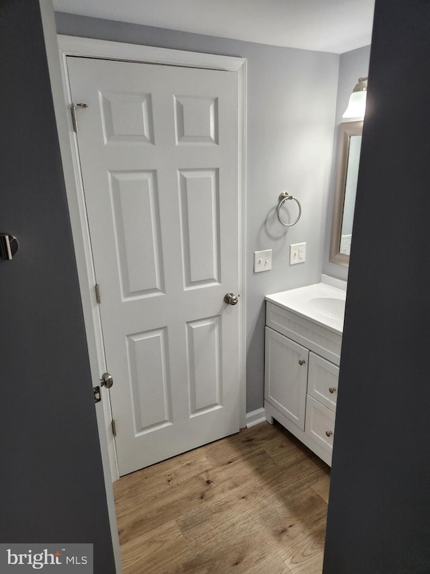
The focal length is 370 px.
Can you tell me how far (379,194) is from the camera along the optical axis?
738mm

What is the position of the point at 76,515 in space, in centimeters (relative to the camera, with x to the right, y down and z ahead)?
(-39, 65, 104)

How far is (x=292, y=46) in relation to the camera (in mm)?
1864

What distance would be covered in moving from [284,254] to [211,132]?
82 cm

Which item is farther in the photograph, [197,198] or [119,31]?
[197,198]

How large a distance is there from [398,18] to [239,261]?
143 centimetres

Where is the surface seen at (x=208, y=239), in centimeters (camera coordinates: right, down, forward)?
(-3, -25, 190)

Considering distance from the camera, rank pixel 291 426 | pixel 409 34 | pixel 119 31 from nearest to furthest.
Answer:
pixel 409 34
pixel 119 31
pixel 291 426

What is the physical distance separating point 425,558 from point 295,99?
198cm

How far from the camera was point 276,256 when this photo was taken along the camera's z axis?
7.14 feet

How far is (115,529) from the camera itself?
3.85 feet

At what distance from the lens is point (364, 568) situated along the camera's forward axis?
3.04 ft

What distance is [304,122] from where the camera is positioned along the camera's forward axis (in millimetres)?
2033

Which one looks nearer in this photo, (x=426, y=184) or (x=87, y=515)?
(x=426, y=184)

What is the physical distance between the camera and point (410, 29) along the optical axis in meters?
0.64

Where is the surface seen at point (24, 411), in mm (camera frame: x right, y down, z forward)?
(-459, 300, 884)

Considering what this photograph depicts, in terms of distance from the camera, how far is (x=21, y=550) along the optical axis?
0.96 meters

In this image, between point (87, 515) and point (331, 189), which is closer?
point (87, 515)

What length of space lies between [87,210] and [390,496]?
4.79ft

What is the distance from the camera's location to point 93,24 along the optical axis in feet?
4.73

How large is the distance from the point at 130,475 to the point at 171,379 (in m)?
0.58

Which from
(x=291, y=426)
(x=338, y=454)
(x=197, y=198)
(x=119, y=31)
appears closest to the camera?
(x=338, y=454)

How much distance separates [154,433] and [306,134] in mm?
1870
